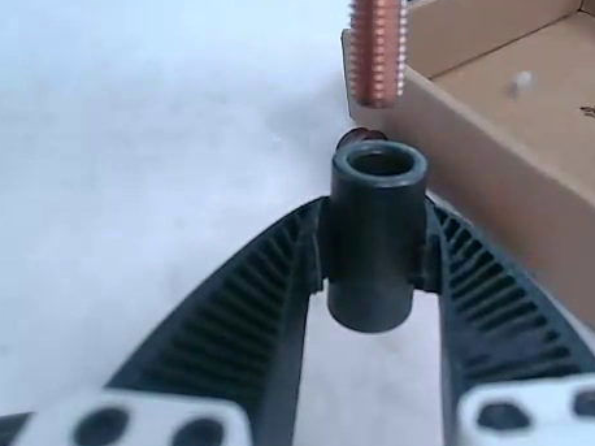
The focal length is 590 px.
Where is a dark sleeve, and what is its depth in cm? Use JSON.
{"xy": [376, 246], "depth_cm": 12.0}
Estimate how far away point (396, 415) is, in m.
0.154
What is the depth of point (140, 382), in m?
0.082
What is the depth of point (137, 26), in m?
0.340
